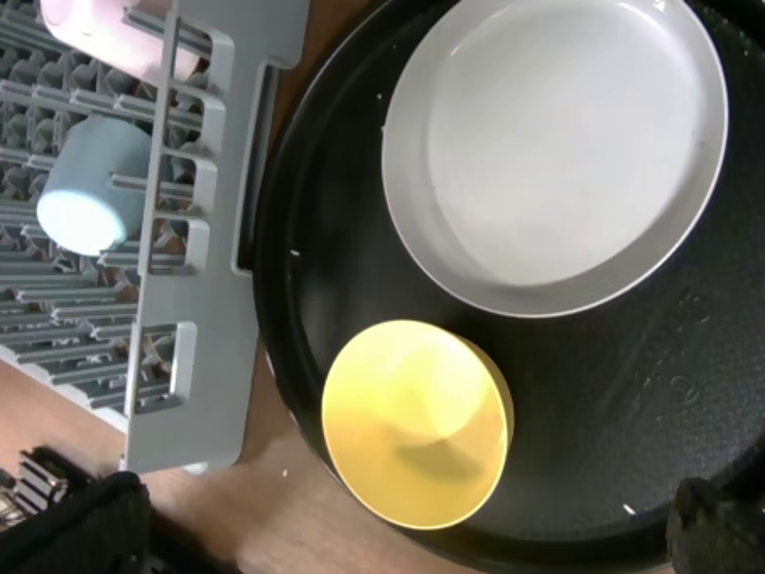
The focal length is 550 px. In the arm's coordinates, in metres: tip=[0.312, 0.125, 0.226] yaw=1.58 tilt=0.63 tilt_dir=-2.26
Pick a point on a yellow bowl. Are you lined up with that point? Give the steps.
Yellow bowl: pixel (419, 419)
Spot straight below the gripper: (617, 353)
Error right in the image ≈ -0.120 m
Error up in the image ≈ -0.051 m
Image right, in the arm's axes = (cos(yaw), sin(yaw)) = (cos(1.58), sin(1.58)) = (-0.009, 1.000)
Image up, in the arm's axes = (-sin(yaw), cos(yaw)) = (-1.000, -0.009)
Move = error right × image right + error up × image up = -0.120 × (-0.009, 1.000) + (-0.051) × (-1.000, -0.009) = (0.052, -0.120) m
Goal = tip + move = (0.312, 0.125) + (0.052, -0.120) = (0.364, 0.005) m
Distance to move = √(0.052² + (-0.120)²) = 0.131 m
Lined up (within 0.02 m)? 0.131 ≥ 0.02, so no
